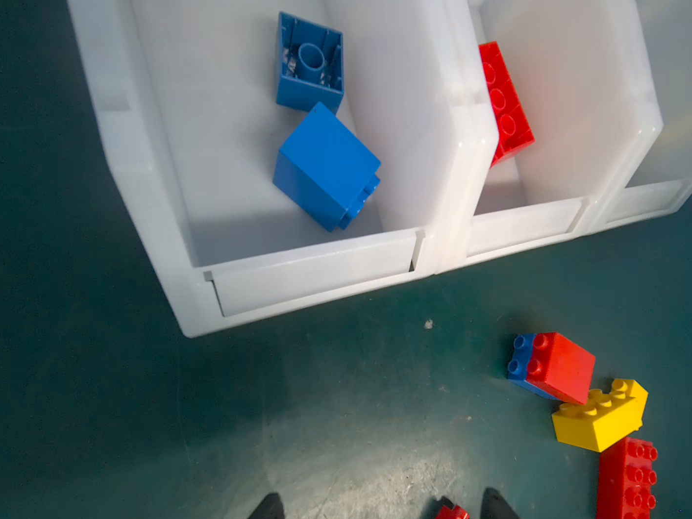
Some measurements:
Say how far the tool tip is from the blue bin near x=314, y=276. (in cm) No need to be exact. 8 cm
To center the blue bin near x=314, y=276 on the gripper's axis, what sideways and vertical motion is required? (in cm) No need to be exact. 3 cm to the left; 3 cm up
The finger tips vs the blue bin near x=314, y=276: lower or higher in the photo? lower
